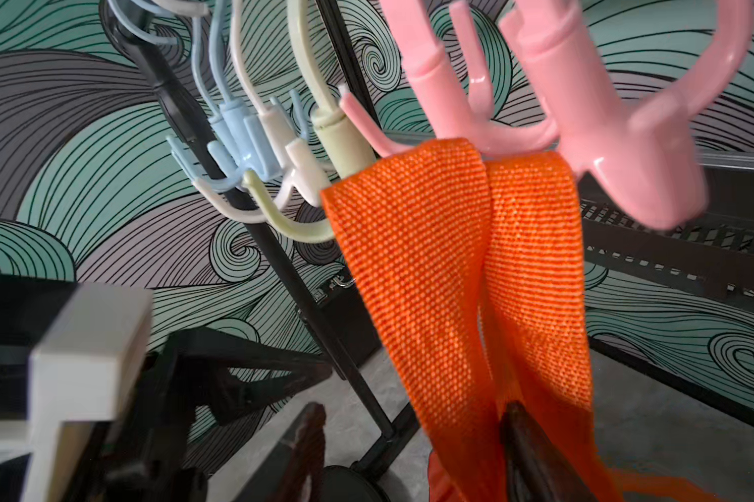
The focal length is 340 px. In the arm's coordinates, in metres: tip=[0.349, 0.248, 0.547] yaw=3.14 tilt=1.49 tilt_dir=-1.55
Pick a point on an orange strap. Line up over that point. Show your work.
Orange strap: pixel (459, 233)
Spot straight below the gripper: (407, 419)
Gap right in the picture ~ 0.025 m
Gap up in the picture ~ 0.014 m
Picture right, in the arm's axes = (cos(yaw), sin(yaw)) = (cos(3.14), sin(3.14)) = (-1.000, 0.002)
Picture up, in the arm's axes = (-sin(yaw), cos(yaw)) = (-0.002, -1.000)
Move = gap right * picture right + gap up * picture up = 0.025 * (-1.000, 0.002) + 0.014 * (-0.002, -1.000) = (-0.025, -0.014) m
Target = tip + move = (0.349, 0.248) + (-0.025, -0.014) = (0.324, 0.234) m
Distance to move = sqrt((-0.025)**2 + (-0.014)**2) = 0.029 m
Lined up before the move (within 0.02 m)? 0.029 >= 0.02, so no
